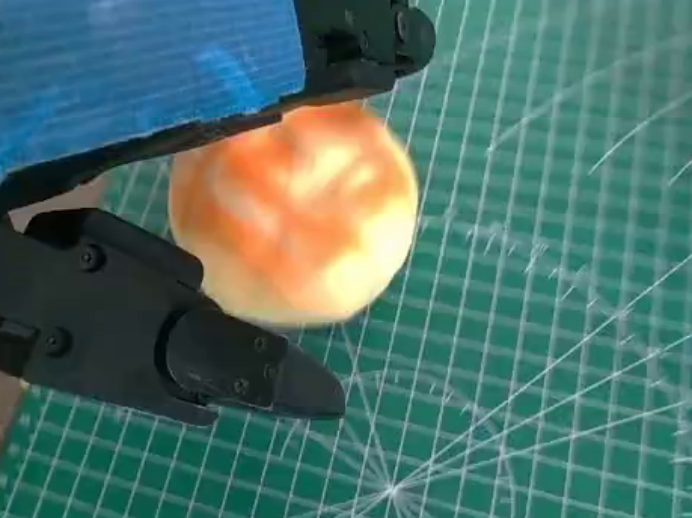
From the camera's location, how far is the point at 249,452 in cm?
18.2

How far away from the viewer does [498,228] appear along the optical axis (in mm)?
199

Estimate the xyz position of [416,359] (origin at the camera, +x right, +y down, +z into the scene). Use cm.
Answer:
(2.2, 3.2, 18.7)

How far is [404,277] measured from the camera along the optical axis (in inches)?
7.76

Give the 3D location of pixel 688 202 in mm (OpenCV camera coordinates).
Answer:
(111, -18, 196)

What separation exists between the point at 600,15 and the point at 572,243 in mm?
93

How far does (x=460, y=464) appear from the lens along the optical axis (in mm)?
175

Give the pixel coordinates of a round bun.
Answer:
(294, 214)

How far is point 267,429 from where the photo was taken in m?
0.184

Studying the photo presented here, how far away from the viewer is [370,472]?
17.7cm

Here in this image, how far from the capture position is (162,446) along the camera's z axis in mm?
185

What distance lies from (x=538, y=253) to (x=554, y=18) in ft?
0.312

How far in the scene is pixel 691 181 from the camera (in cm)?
19.8

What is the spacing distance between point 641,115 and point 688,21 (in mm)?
44

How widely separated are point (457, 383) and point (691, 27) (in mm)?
155
